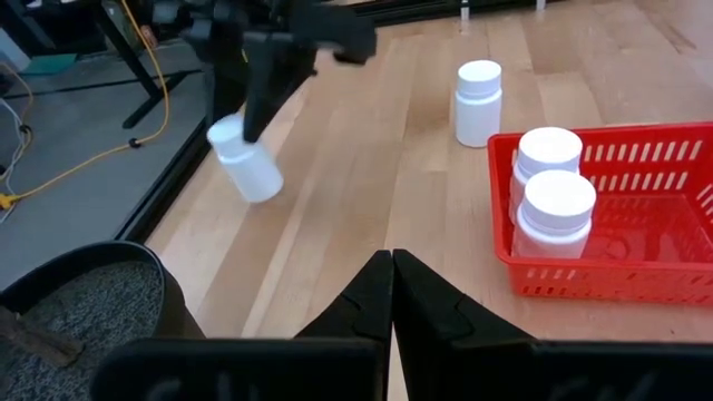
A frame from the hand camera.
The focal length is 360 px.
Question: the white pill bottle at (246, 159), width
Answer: about 36 mm

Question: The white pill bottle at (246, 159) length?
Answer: about 81 mm

